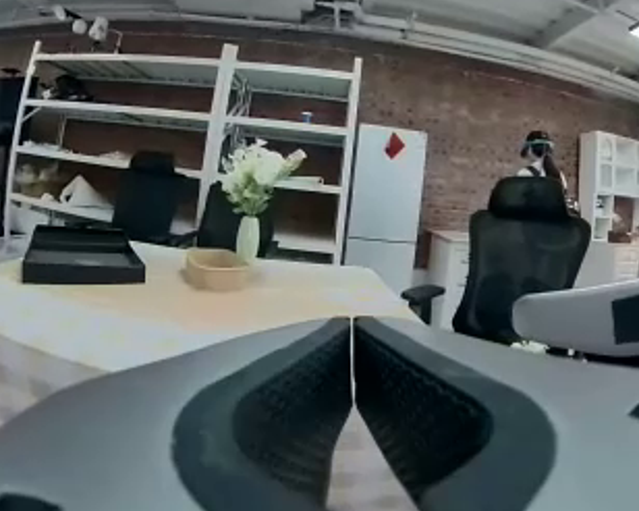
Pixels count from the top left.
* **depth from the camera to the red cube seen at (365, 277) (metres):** not visible
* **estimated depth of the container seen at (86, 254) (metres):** 0.64
